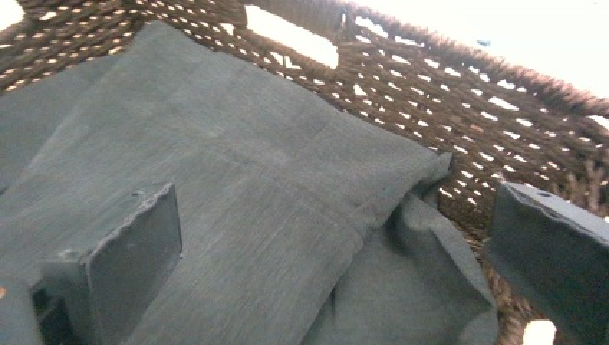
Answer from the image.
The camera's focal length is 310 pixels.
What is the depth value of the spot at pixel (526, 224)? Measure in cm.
7.5 centimeters
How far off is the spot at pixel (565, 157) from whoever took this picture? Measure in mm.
159 millimeters
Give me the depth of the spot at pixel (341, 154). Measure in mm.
190 millimeters
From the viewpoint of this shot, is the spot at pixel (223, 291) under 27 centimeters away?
yes
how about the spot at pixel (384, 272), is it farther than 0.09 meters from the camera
yes
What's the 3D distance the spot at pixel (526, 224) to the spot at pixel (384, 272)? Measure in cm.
10.9 centimeters
